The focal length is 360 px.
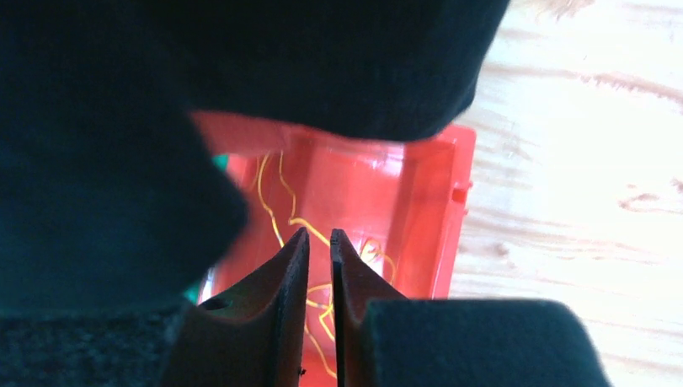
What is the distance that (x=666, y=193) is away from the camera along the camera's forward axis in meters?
0.264

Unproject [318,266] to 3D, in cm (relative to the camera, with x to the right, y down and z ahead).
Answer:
(-1.6, 5.0, 25.1)

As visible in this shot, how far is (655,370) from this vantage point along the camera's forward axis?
0.258m

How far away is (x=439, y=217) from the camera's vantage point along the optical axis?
0.188 meters

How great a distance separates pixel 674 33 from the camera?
27.0cm

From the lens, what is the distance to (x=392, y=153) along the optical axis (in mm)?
256

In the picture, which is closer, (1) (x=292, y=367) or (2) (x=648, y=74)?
(1) (x=292, y=367)

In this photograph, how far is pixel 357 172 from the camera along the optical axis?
25.5 cm

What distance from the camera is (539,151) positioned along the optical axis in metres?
0.263

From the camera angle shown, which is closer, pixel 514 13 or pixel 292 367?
pixel 292 367

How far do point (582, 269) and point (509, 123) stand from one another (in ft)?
0.383

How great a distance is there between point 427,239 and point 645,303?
0.188 meters

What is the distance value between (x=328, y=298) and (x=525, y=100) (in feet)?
0.659

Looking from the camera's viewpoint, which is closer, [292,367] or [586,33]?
[292,367]

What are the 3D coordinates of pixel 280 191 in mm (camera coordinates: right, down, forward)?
(-42, -1, 252)

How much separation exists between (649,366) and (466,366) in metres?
0.326

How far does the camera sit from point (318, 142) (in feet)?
0.833

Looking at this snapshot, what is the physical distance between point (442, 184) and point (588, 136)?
15.1 cm

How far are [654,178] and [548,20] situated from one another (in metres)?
0.139

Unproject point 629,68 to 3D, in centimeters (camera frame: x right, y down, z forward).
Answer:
(21.3, -9.2, 26.8)

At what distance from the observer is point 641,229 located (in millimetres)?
263
